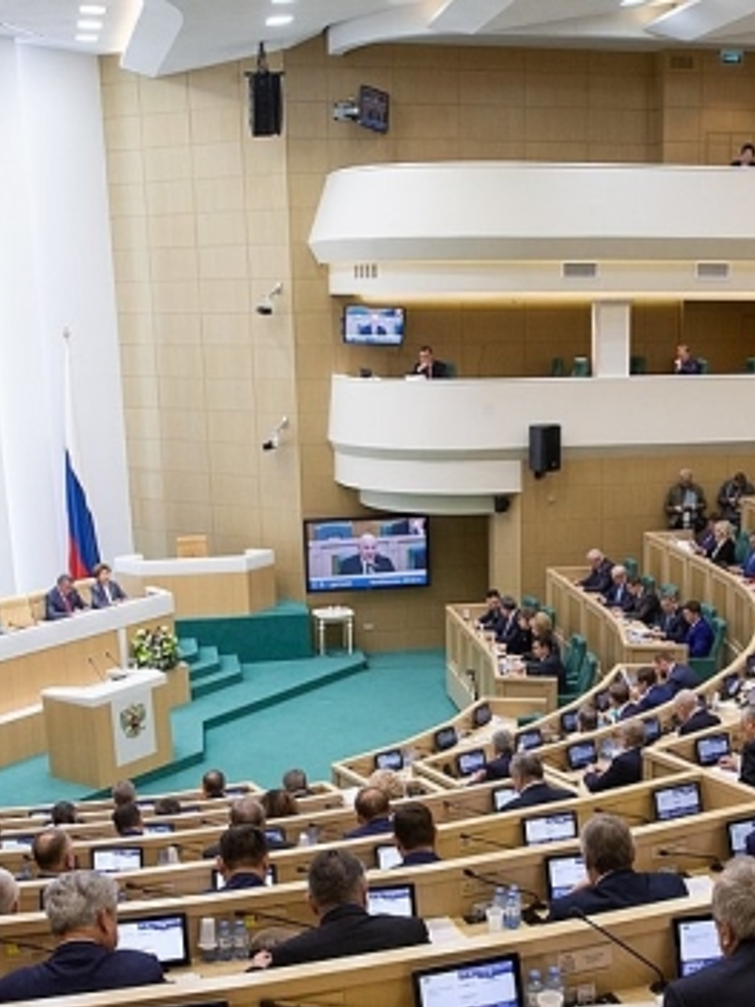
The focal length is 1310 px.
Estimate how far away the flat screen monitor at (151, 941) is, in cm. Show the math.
Opposite edges: (118, 940), (188, 940)
Real span ≈ 26.3 cm
Span in the image = 188 - 118 = 70 px
Distance from the camera = focal length × real span / span in the image = 1310 × 26.3 / 70 = 492.2 cm
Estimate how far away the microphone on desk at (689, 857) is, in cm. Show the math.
Opposite edges: (652, 850), (726, 860)
Real span ≈ 31.9 cm
Span in the image = √((726 - 652)² + (860 - 850)²) = 75 px
Distance from the camera = focal length × real span / span in the image = 1310 × 31.9 / 75 = 557.2 cm
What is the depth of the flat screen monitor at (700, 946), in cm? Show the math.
Opposite edges: (693, 916), (693, 974)
Real span ≈ 18.7 cm
Span in the image = 974 - 916 = 58 px
Distance from the camera = focal length × real span / span in the image = 1310 × 18.7 / 58 = 422.4 cm
